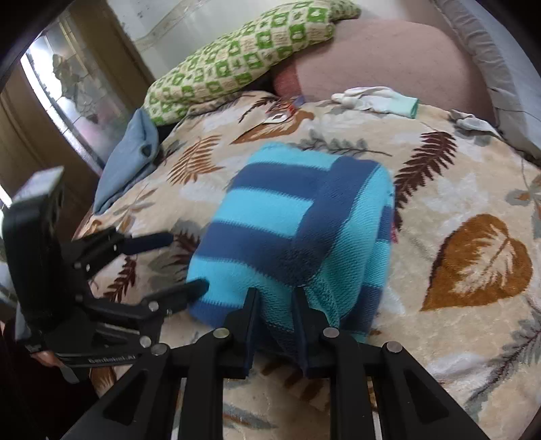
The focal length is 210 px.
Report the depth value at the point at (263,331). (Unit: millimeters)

123 mm.

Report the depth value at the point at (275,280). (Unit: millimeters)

132 mm.

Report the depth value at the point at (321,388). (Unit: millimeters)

116 mm.

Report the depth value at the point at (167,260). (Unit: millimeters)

250 mm.

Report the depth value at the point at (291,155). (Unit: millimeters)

190 mm.

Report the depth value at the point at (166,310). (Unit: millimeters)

124 mm.

